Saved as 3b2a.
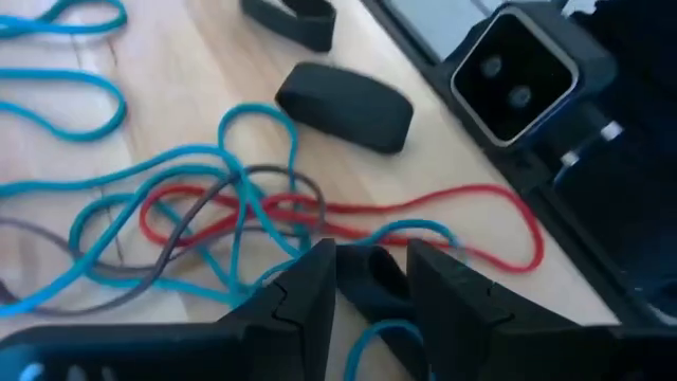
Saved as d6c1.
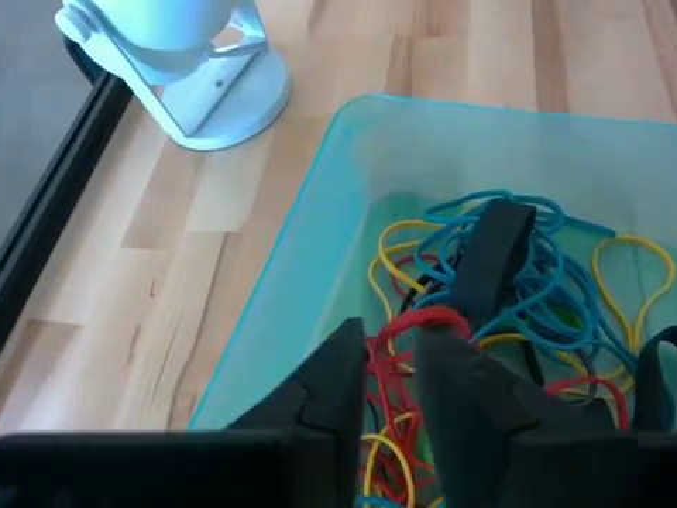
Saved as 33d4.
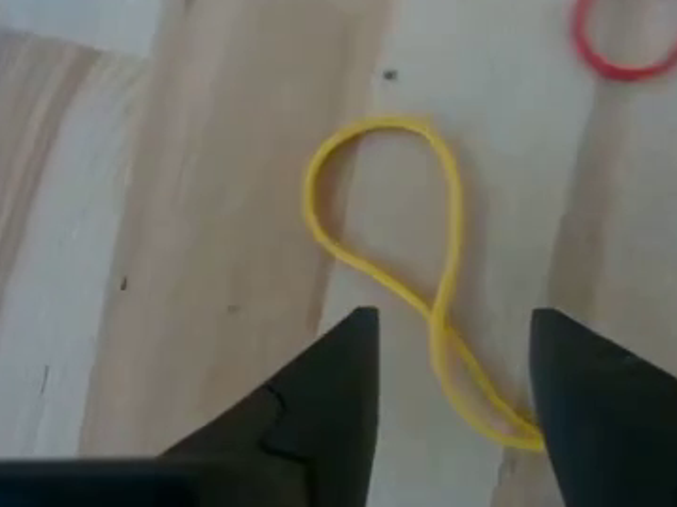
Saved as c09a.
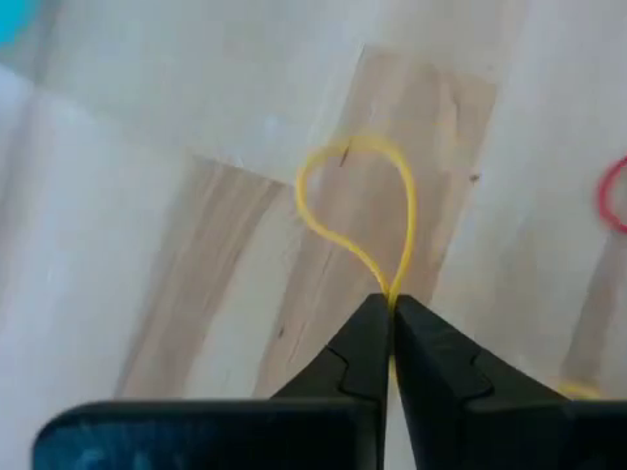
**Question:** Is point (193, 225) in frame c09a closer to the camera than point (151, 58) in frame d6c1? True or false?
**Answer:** True

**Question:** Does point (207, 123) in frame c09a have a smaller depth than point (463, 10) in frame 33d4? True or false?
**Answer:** False

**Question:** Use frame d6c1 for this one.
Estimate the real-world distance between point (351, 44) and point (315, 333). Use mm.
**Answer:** ~234 mm

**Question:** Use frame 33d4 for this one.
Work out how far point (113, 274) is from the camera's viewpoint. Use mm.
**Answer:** ~128 mm

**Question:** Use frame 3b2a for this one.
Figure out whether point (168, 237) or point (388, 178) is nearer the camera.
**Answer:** Point (168, 237)

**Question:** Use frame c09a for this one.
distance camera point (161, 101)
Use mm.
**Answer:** ~139 mm

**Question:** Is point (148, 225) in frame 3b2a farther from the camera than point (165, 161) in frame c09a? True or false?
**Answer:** False

